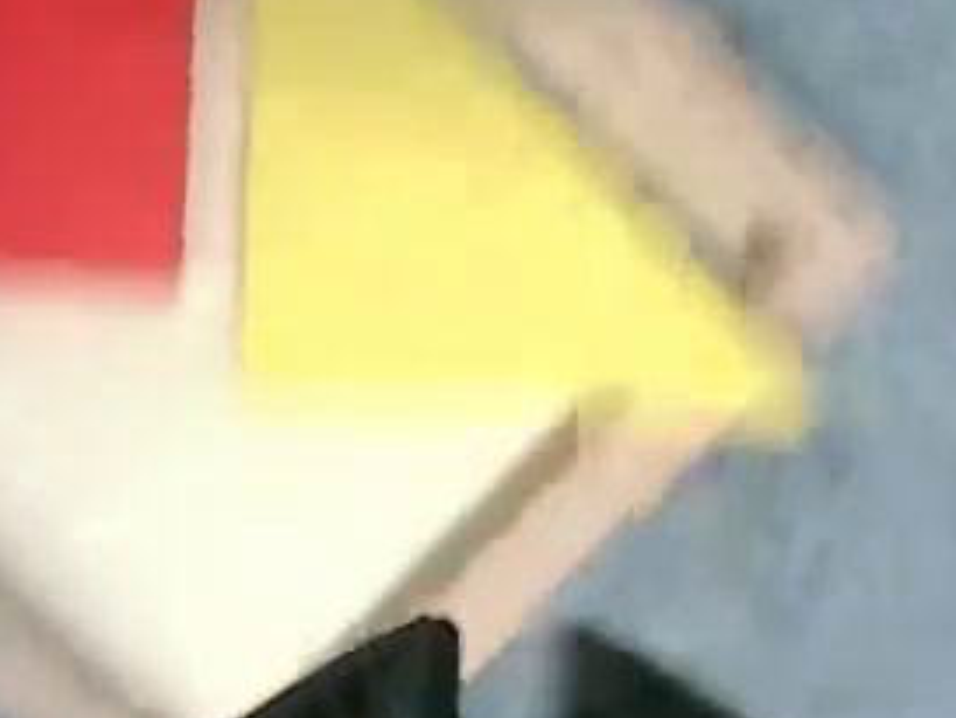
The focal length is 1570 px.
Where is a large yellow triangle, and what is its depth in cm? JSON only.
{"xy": [435, 197], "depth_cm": 19.1}
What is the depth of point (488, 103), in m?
0.190
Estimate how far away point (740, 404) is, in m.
0.198
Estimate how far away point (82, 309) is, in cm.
19.3
